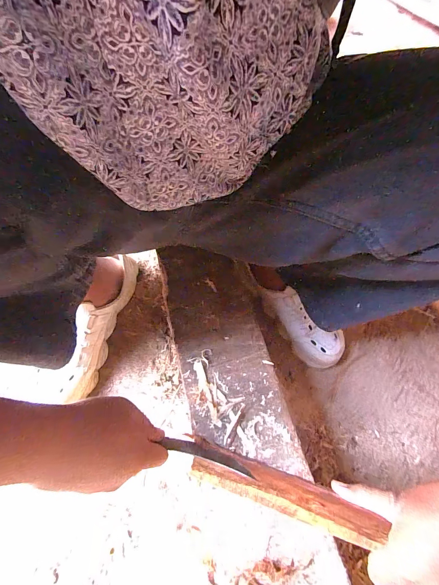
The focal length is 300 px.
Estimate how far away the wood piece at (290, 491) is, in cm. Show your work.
Edges: (194, 457), (385, 541)
True size ≈ 21.4 cm
Apparent size = sqrt((385 - 194)^2 + (541 - 457)^2) = 209 px
Depth = focal length * true size / apparent size = 300 * 21.4 / 209 = 30.7 cm
